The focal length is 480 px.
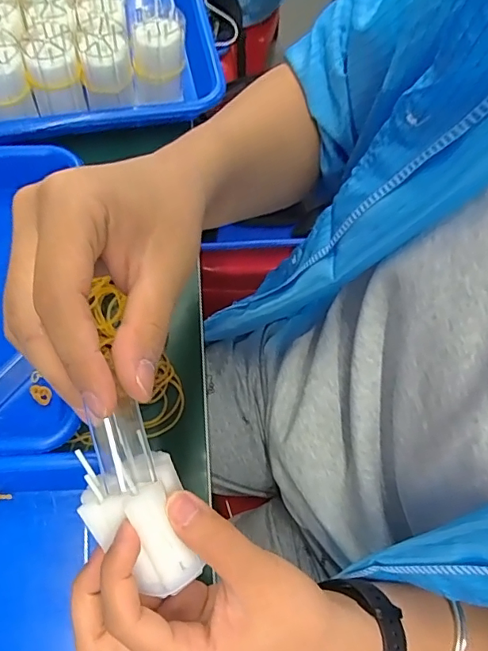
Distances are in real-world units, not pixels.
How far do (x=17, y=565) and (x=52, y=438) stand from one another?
84 millimetres

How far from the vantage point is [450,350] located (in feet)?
0.864

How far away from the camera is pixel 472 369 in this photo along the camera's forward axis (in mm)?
253

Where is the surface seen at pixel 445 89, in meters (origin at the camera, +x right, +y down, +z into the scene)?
(0.081, -0.092, 0.245)

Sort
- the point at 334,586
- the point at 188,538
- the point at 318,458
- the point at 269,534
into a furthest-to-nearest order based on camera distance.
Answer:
the point at 269,534 → the point at 318,458 → the point at 334,586 → the point at 188,538

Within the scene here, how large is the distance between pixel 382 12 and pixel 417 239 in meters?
0.114

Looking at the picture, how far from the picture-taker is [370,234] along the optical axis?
293mm

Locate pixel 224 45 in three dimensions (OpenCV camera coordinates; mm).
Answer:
(-50, -483, 1021)

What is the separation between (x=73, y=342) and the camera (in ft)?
0.529

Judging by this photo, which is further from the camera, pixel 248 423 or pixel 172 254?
pixel 248 423

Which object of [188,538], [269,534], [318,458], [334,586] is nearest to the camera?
[188,538]

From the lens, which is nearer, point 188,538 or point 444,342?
point 188,538

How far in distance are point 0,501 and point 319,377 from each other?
25.7 centimetres

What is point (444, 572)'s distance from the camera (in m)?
0.226

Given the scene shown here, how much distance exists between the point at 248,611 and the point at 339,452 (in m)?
0.216

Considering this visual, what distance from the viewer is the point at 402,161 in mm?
275

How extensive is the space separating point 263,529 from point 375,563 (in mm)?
238

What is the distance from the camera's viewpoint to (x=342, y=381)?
38.9 cm

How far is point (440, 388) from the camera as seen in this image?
0.268 meters

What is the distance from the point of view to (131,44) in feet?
1.348

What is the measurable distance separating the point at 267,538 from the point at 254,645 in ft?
0.956

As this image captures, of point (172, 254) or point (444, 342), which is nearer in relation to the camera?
point (172, 254)

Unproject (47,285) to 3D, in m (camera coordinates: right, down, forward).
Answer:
(-0.068, -0.012, 0.162)
